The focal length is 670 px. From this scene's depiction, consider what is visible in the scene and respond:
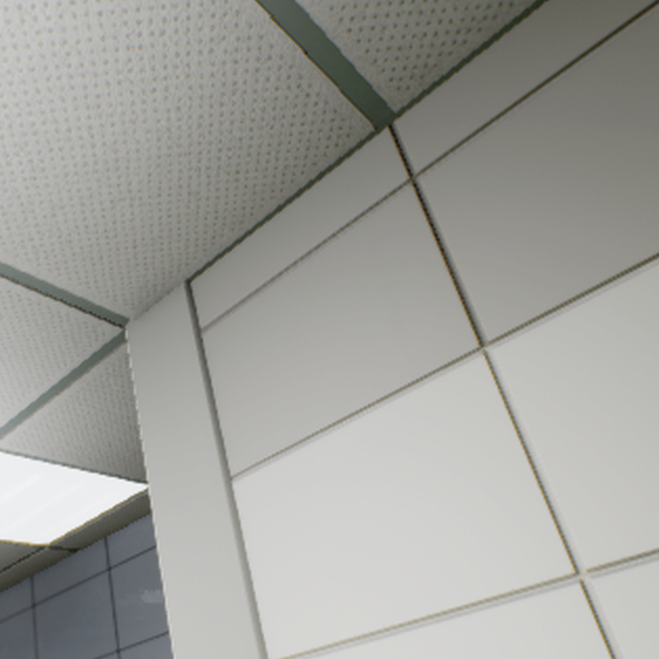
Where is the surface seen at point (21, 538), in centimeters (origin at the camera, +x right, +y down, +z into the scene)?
(-178, 121, 350)

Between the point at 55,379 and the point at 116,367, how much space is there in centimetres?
23

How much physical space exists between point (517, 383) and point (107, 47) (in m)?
1.10

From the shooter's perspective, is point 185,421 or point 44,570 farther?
point 44,570

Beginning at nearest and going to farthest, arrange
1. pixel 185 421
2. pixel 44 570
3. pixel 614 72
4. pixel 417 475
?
pixel 417 475 → pixel 614 72 → pixel 185 421 → pixel 44 570

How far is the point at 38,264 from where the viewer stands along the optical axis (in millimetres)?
1876

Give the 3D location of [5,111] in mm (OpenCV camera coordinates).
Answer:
(-731, -481, 1492)

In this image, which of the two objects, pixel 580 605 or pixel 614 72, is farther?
pixel 614 72

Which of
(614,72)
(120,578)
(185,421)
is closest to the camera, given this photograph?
(614,72)

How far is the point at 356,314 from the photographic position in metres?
1.75

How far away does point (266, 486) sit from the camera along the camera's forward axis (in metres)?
1.71

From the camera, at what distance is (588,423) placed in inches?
53.7

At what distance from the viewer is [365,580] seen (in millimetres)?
1477

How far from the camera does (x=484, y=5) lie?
5.59 feet

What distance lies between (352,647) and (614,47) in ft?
4.49

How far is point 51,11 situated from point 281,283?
860 millimetres

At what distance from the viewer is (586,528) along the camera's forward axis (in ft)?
4.25

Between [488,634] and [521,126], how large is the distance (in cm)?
109

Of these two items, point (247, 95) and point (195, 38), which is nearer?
point (195, 38)

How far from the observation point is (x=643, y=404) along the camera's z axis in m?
1.33

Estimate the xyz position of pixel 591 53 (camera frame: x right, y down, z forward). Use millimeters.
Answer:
(514, -548, 1658)

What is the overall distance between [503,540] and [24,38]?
1.39 metres

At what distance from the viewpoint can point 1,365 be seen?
2.19m
